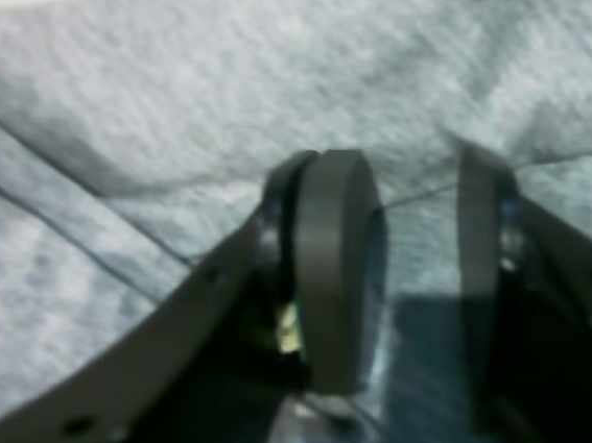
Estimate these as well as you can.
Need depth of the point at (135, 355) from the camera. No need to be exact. 8cm
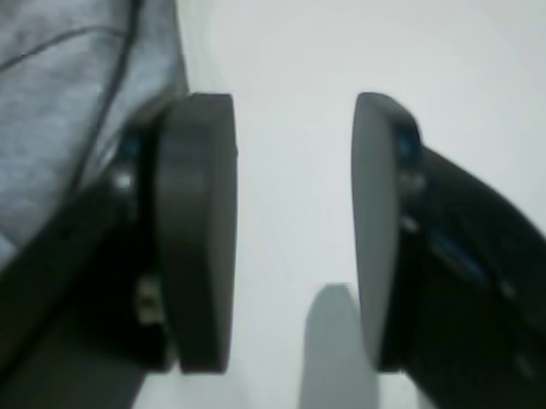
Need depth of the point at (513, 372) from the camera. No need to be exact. 7cm
